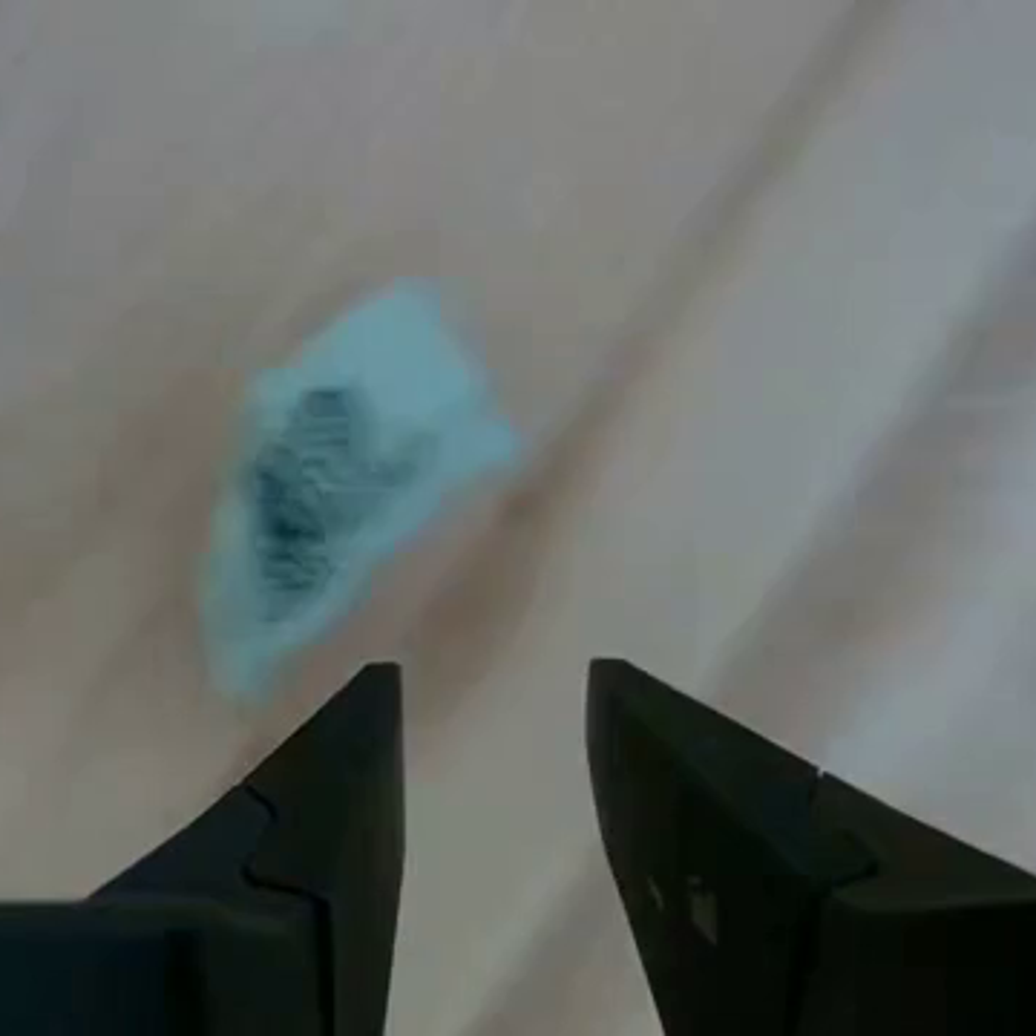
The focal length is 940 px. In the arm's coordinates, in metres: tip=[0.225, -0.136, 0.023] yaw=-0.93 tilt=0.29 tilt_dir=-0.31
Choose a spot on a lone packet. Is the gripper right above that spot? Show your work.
Lone packet: pixel (341, 502)
Spot straight below the gripper: (416, 613)
Error right in the picture ≈ -0.010 m
Error up in the picture ≈ 0.018 m
Picture right, in the arm's axes = (cos(yaw), sin(yaw)) = (cos(-0.93), sin(-0.93)) = (0.598, -0.802)
Picture up, in the arm's axes = (-sin(yaw), cos(yaw)) = (0.802, 0.598)
Move = error right × picture right + error up × picture up = -0.010 × (0.598, -0.802) + 0.018 × (0.802, 0.598) = (0.008, 0.019) m
Target = tip + move = (0.225, -0.136) + (0.008, 0.019) = (0.233, -0.117) m
Distance to move = √(0.008² + 0.019²) = 0.021 m
Lined up (within 0.02 m)? 0.021 ≥ 0.02, so no
